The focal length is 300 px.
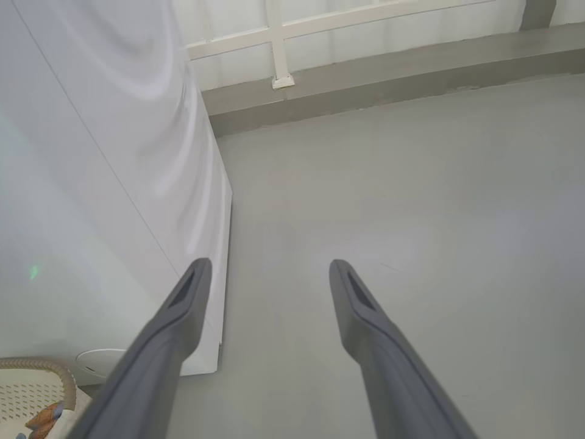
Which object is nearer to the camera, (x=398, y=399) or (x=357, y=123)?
(x=398, y=399)

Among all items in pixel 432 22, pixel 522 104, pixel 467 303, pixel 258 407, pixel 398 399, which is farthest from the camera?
pixel 432 22

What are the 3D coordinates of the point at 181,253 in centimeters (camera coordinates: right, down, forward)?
(-14.0, 4.2, 36.1)

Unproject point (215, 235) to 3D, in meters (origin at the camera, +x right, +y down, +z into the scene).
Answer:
(-0.142, 0.028, 0.529)

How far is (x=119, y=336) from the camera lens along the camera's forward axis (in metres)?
0.318

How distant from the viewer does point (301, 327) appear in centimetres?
48.4

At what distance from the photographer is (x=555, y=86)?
97.2 cm

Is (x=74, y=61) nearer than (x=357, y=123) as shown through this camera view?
Yes

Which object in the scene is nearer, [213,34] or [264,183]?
[264,183]

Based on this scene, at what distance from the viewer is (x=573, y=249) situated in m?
0.543

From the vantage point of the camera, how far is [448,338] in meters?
0.451

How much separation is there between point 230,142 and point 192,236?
0.635m

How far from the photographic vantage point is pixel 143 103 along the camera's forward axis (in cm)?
32.7

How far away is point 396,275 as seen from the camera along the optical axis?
1.777 feet

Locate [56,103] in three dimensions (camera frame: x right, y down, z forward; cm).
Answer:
(-15.9, -7.9, 18.8)

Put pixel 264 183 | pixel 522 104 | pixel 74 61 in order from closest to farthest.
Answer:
1. pixel 74 61
2. pixel 264 183
3. pixel 522 104

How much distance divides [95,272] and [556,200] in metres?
0.797

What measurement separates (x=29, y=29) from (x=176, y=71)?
0.317 metres

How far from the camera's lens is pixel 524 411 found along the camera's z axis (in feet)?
1.226

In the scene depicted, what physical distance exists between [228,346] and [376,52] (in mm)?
1141

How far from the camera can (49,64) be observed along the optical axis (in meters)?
0.188

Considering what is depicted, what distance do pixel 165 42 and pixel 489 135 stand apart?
0.788 m
